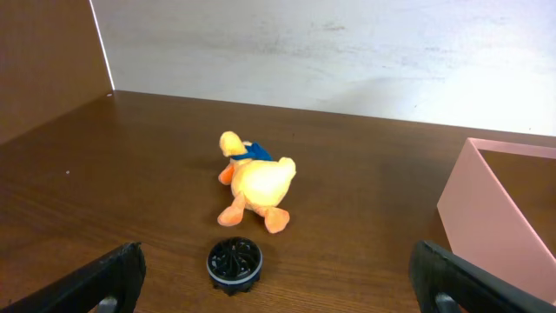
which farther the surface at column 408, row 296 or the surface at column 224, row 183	the surface at column 224, row 183
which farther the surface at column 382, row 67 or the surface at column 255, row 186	the surface at column 382, row 67
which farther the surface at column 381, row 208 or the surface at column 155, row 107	the surface at column 155, row 107
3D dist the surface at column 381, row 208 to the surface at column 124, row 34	63.1 cm
